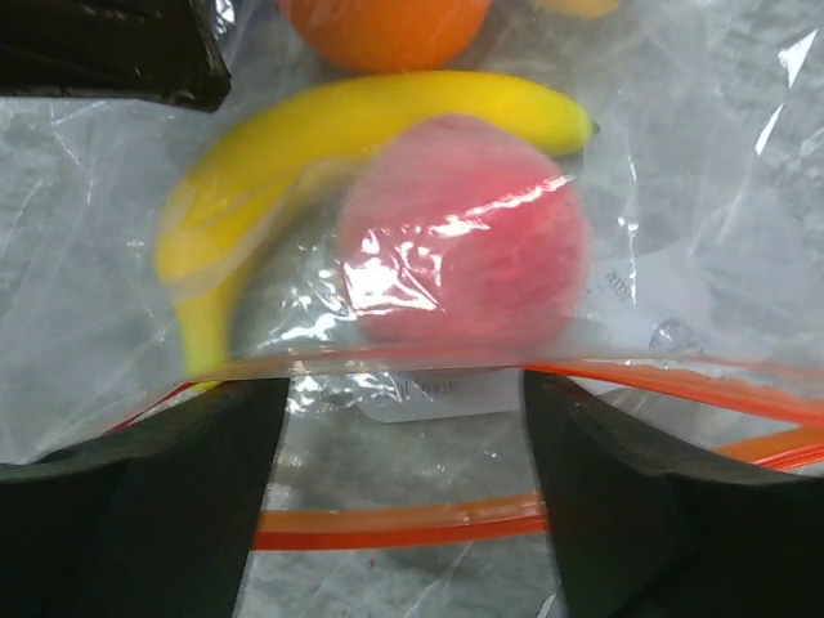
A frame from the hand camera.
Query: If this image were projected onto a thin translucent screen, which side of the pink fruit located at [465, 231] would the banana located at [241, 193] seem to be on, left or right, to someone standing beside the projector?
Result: left
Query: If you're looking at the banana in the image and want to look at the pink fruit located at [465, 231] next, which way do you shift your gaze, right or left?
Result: right
